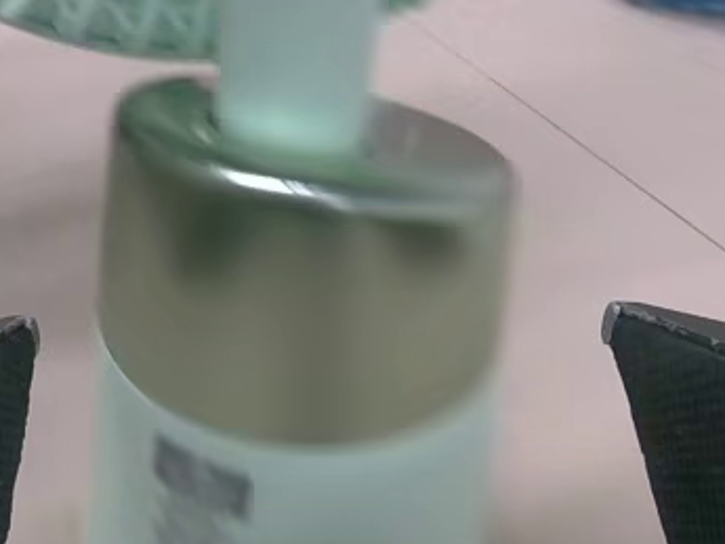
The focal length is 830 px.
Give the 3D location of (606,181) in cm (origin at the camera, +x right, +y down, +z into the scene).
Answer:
(7.9, -3.0, 28.5)

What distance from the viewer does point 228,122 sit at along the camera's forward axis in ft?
0.341

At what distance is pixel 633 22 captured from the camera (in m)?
0.401

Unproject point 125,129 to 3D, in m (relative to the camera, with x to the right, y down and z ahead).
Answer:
(-0.031, -0.019, 0.105)

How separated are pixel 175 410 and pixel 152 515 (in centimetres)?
2.0

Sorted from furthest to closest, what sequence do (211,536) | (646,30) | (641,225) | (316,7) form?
1. (646,30)
2. (641,225)
3. (211,536)
4. (316,7)

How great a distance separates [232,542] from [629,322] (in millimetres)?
62

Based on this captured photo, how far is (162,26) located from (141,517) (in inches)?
2.87

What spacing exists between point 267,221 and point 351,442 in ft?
0.108

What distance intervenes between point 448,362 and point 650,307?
0.029 metres

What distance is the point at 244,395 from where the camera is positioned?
0.107m

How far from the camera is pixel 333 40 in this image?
0.092 metres

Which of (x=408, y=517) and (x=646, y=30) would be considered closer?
(x=408, y=517)

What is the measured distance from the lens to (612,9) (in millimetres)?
411

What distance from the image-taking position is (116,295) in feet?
0.378

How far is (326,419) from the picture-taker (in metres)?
0.107

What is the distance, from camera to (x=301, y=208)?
98mm

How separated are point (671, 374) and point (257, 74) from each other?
56 millimetres

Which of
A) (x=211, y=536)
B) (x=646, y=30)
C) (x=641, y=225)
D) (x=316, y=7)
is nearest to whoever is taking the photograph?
(x=316, y=7)

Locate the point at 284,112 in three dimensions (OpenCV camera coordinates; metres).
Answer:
(-0.010, -0.019, 0.100)

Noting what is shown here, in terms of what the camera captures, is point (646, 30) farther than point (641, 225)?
Yes

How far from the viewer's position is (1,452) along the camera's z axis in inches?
3.27

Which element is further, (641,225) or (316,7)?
(641,225)
